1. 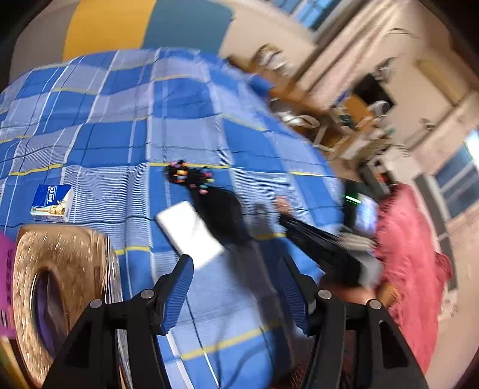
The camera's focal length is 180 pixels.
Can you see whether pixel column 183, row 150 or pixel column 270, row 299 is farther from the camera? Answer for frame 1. Pixel column 183, row 150 is further away.
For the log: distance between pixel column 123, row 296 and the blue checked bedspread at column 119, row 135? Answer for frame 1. My estimate is 30.6 centimetres.
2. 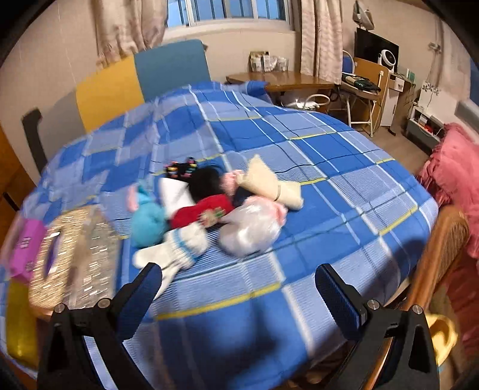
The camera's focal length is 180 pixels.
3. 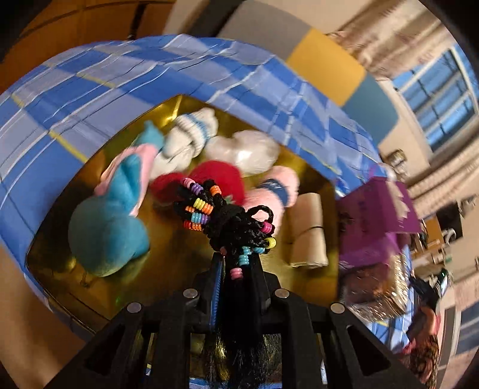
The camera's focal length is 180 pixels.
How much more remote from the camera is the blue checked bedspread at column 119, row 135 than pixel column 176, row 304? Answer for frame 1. Estimated 22.2 centimetres.
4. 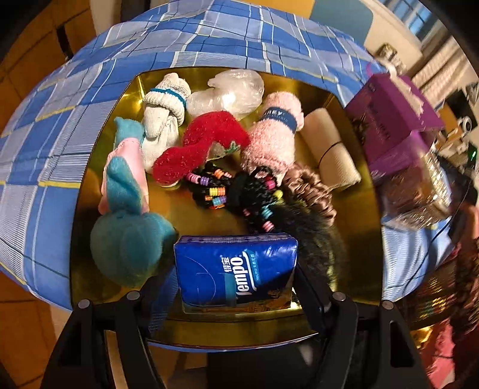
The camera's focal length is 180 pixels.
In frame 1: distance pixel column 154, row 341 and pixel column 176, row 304 Approximately 3.1 centimetres.
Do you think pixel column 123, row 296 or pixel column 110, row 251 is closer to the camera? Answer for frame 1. Pixel column 110, row 251 is closest.
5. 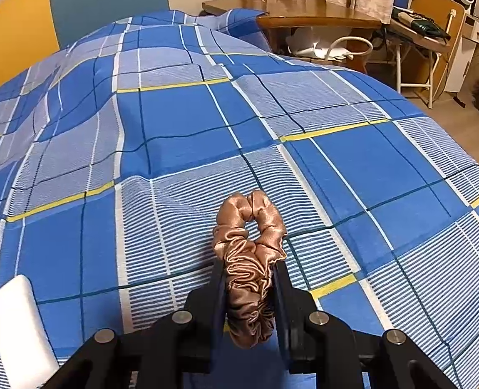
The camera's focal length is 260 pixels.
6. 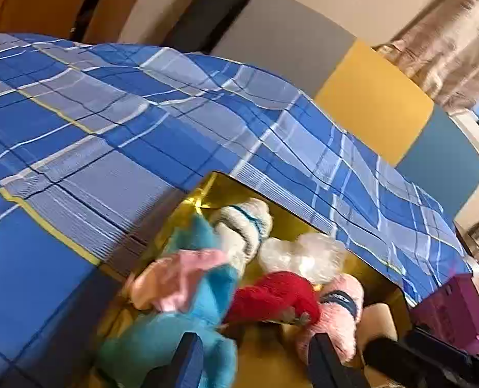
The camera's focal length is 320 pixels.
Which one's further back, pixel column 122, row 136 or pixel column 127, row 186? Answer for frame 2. That would be pixel column 122, row 136.
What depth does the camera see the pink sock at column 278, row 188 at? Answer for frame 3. 20.9 centimetres or so.
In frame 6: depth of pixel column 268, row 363 Depth: 23.1 centimetres.
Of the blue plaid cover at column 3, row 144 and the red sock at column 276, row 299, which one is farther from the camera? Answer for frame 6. I think the blue plaid cover.
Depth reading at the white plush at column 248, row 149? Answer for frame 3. Around 20.1 centimetres.
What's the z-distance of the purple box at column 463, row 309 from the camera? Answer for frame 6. That's 24.8 centimetres.
